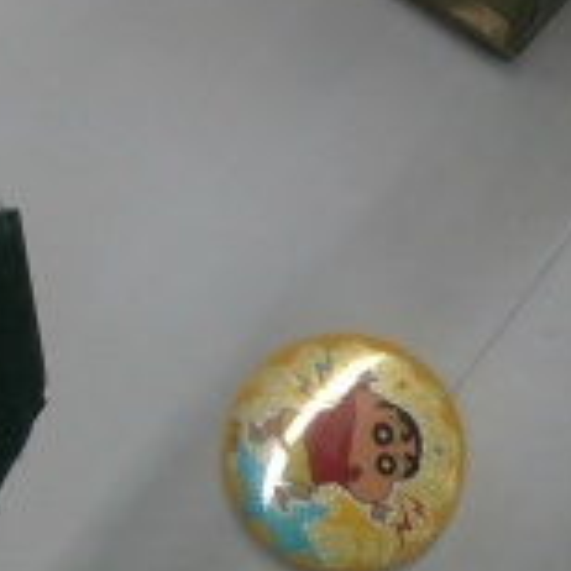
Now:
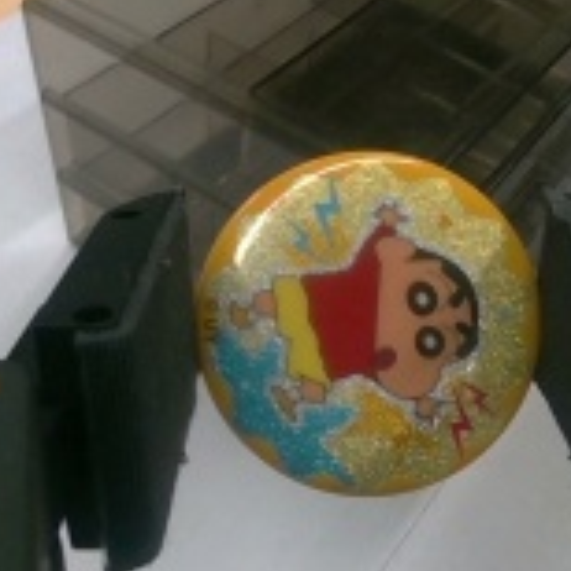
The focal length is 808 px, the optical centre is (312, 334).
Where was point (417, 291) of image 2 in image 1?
moved
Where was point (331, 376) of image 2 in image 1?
moved
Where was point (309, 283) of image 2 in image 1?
moved
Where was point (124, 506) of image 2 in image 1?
on the gripper
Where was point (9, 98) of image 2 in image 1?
out of view
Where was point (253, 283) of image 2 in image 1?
moved
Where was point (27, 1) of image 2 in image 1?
out of view
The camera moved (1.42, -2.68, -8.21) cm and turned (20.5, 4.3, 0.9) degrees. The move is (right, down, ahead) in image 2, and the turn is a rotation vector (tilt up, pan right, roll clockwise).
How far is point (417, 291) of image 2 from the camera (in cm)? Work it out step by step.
Same point in image 1: it moved, so can't triangulate
Depth: about 10.2 cm
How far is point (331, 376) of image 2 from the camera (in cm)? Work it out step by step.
Same point in image 1: it moved, so can't triangulate
Depth: about 10.2 cm
